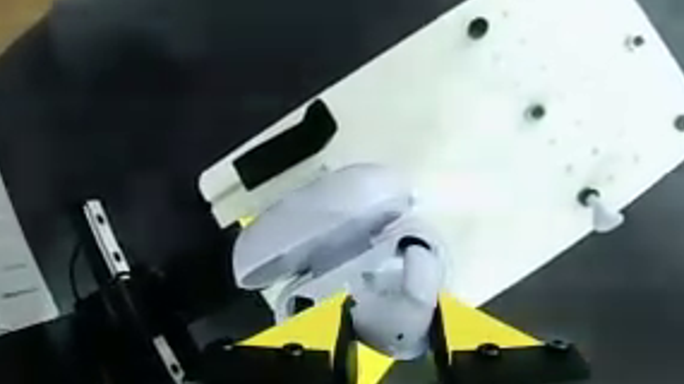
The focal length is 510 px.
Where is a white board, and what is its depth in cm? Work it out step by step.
Pixel: (445, 104)
Opposite edges: (389, 48), (529, 272)
Span in pixels = sqrt((529 - 389)**2 + (272 - 48)**2) = 264 px
Real span ~ 15.9 cm
Distance from the camera = focal length * real span / span in pixels = 510 * 15.9 / 264 = 30.7 cm
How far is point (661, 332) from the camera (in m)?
0.284
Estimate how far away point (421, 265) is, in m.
0.109
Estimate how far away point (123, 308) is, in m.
0.139
